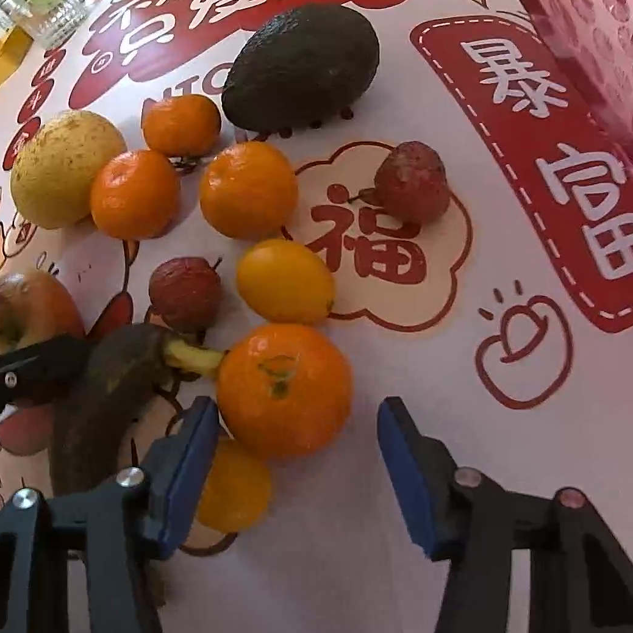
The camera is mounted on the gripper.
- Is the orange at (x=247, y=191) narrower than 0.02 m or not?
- nope
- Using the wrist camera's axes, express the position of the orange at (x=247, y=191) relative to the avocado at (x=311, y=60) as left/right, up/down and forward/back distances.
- left: 0.025 m, then down: 0.062 m, then back: 0.000 m
